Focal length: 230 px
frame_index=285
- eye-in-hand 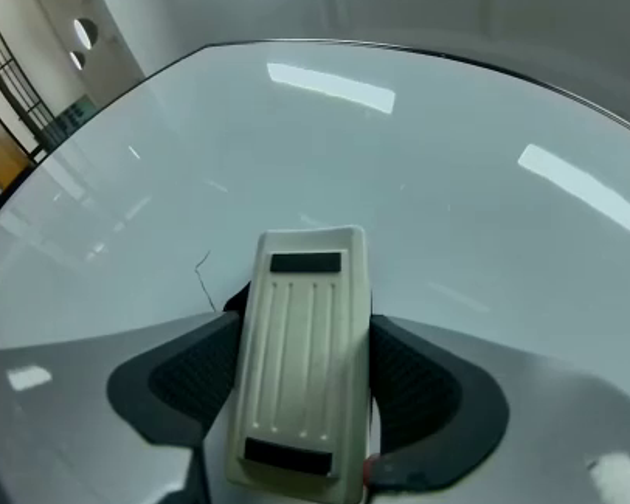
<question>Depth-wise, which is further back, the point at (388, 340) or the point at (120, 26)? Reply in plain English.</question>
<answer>the point at (120, 26)</answer>
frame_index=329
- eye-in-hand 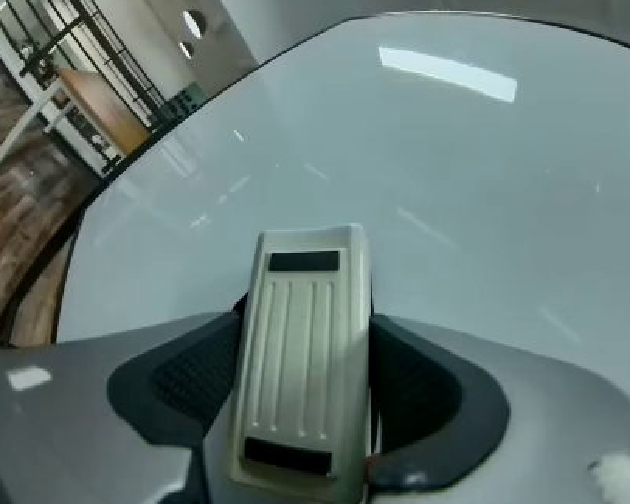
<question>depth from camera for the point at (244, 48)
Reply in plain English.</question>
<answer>Roughly 194.1 cm.</answer>
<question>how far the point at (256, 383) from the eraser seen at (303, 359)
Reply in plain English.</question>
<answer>My estimate is 2.0 cm.</answer>
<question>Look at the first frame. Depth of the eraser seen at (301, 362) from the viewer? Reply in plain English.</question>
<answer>Looks like 8.5 cm.</answer>
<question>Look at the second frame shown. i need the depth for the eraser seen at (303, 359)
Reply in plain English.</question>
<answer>About 8.6 cm.</answer>
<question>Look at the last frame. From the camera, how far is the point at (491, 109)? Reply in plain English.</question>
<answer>Roughly 14.7 cm from the viewpoint.</answer>
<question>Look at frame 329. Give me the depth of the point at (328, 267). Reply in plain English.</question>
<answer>9.9 cm.</answer>
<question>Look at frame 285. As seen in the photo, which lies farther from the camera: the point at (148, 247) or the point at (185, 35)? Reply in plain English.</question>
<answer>The point at (185, 35) is further away.</answer>
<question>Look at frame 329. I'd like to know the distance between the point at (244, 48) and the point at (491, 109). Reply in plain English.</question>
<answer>About 295.8 cm.</answer>
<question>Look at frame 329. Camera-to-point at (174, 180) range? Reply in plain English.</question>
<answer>It's about 25.7 cm away.</answer>
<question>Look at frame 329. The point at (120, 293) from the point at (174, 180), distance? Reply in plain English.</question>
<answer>Around 15.0 cm, point to point.</answer>
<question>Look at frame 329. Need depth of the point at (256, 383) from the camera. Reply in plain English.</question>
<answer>8.5 cm.</answer>
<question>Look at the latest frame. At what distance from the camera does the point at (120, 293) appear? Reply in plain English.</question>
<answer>Approximately 18.8 cm.</answer>
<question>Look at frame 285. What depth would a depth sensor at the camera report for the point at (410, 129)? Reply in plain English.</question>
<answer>Estimated at 18.7 cm.</answer>
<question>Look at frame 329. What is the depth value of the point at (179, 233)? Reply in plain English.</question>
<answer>19.8 cm or so.</answer>
